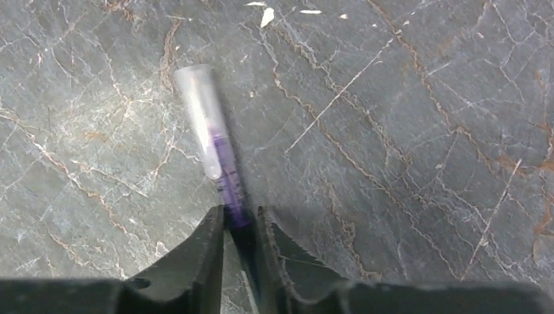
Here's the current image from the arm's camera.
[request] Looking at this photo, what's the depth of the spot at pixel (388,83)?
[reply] Approximately 0.152 m.
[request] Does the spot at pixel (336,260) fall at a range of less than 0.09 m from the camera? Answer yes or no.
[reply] No.
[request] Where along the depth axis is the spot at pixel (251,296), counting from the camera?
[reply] Approximately 0.154 m.
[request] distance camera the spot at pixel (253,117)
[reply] Approximately 0.151 m.
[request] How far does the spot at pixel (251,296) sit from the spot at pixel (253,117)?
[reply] Approximately 0.076 m.
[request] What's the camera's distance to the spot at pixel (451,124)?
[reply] Approximately 0.153 m.
